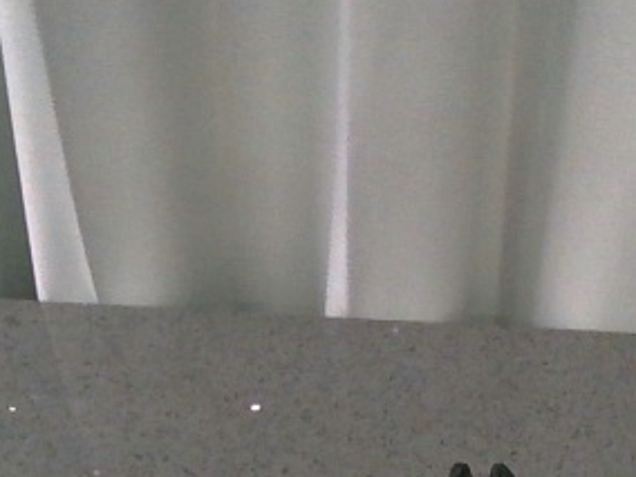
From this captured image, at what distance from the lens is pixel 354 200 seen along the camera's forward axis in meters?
0.564

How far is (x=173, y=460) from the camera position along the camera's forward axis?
49.5 cm

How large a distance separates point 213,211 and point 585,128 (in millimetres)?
250

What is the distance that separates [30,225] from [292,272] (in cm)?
17.8

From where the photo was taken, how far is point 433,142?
1.788ft

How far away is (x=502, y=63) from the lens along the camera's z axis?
529mm

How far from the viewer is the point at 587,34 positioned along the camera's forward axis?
0.505 meters

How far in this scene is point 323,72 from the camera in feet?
1.782

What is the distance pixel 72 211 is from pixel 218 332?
123 mm

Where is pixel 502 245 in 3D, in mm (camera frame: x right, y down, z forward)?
(125, 5, 598)

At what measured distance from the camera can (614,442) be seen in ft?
1.620

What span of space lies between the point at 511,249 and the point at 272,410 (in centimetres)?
19.7

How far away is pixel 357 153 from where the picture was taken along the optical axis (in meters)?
0.546

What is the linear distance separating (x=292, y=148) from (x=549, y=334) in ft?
0.697

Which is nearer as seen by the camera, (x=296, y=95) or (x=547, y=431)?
(x=547, y=431)

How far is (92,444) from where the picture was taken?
510 millimetres

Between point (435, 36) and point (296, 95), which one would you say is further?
point (296, 95)

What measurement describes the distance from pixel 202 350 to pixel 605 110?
0.295 metres

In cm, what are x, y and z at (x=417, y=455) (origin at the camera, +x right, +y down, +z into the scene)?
(5.6, 12.2, 49.1)

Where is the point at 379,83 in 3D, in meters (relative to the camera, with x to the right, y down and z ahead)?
(0.036, -0.089, 0.522)
